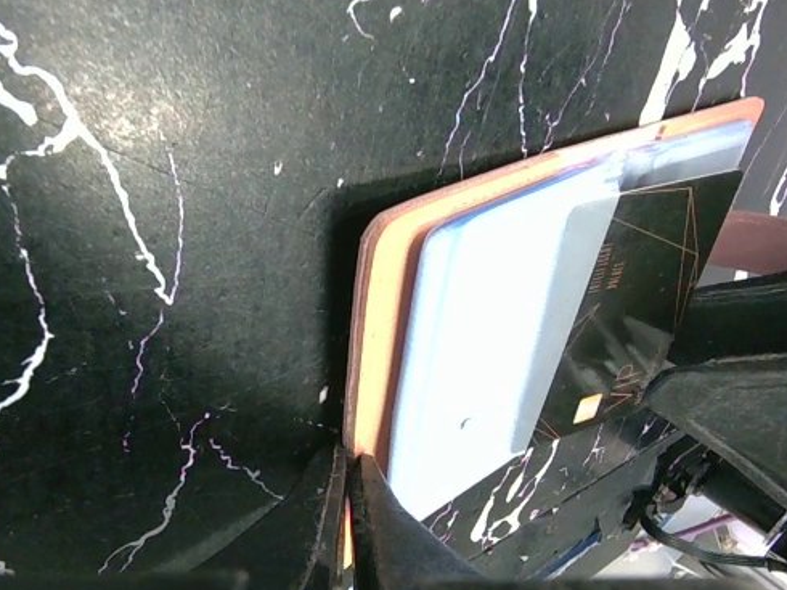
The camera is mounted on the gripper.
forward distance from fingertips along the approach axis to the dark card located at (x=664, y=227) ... 58 mm.
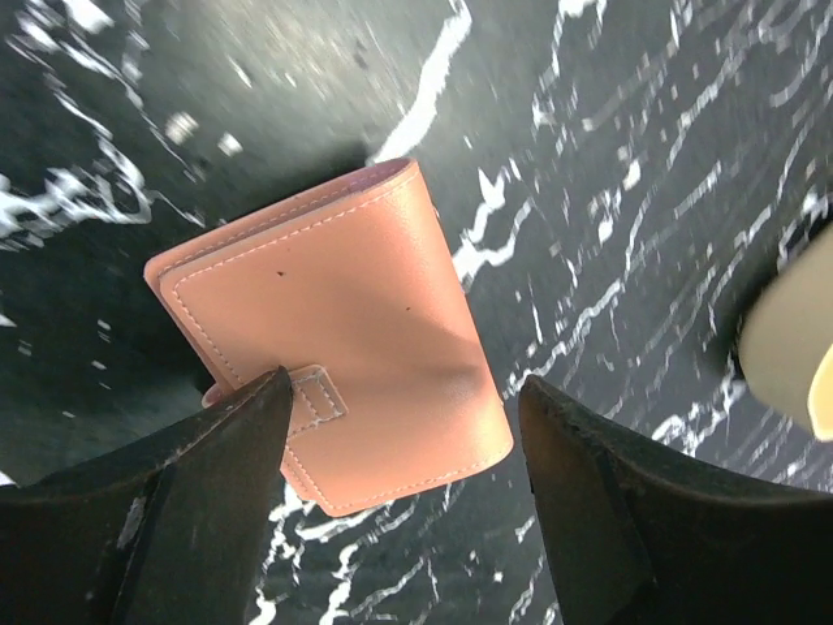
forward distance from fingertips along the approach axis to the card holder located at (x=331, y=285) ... 9 mm.
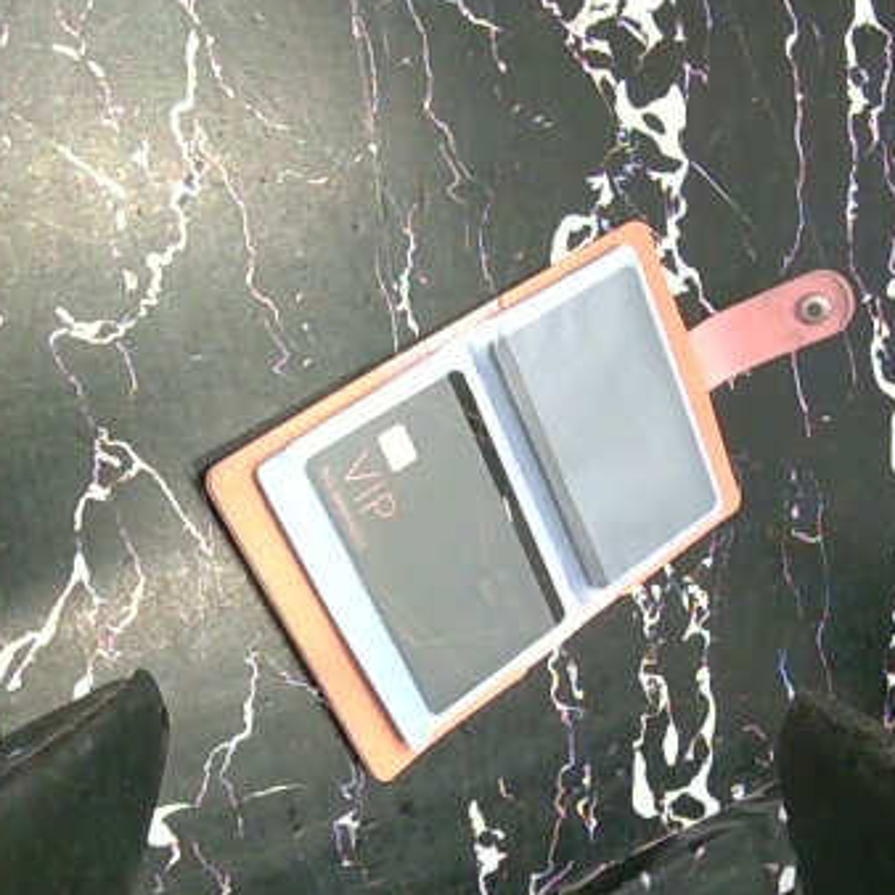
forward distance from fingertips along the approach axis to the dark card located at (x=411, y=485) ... 120 mm.
